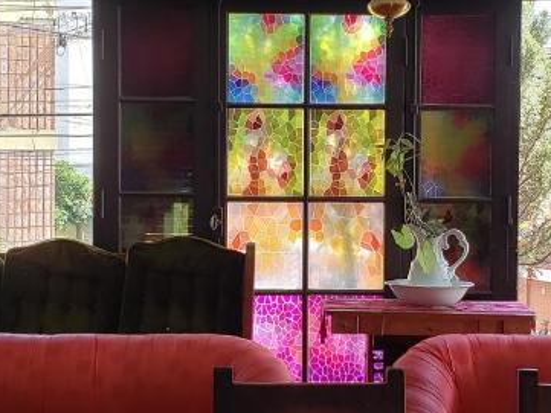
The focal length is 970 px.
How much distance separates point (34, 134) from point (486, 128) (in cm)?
439

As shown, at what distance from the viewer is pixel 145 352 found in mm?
3192

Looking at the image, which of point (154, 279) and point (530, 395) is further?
point (154, 279)

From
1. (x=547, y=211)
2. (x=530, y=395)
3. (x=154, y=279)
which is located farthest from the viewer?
(x=547, y=211)

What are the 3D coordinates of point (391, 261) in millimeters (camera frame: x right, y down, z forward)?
(555, 260, 4573)

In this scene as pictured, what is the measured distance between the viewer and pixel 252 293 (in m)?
4.31

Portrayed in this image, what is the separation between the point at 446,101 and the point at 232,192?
1108mm

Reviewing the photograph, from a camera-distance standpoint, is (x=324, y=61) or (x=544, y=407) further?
(x=324, y=61)

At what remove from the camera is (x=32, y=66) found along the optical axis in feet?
26.0

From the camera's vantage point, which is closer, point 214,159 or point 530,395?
point 530,395

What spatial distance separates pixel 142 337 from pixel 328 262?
1.54 metres

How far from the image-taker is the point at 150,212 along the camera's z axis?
4628 mm

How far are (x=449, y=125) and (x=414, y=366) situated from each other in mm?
1682

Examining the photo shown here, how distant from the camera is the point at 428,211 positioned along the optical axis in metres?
4.58

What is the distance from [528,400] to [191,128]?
2677 millimetres

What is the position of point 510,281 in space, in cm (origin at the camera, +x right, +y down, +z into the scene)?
(112, 36, 456)

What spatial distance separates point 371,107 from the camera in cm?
456

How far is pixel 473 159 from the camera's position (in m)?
4.56

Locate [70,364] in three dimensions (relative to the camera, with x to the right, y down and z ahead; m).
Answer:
(-0.66, 0.51, 3.17)

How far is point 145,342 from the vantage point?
3.24m

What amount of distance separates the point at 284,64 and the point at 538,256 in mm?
4212

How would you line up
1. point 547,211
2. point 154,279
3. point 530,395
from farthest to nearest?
point 547,211 > point 154,279 > point 530,395

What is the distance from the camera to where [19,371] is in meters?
3.16
